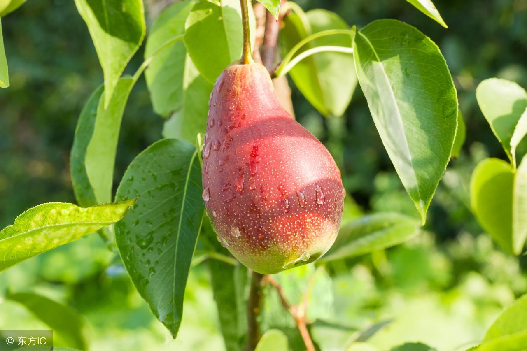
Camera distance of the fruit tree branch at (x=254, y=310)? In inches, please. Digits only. 18.5
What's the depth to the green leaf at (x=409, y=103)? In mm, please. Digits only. 377
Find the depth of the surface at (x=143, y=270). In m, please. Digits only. 0.381
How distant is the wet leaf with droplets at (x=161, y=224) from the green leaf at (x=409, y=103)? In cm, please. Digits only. 12.7
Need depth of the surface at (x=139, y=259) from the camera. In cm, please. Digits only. 38.1
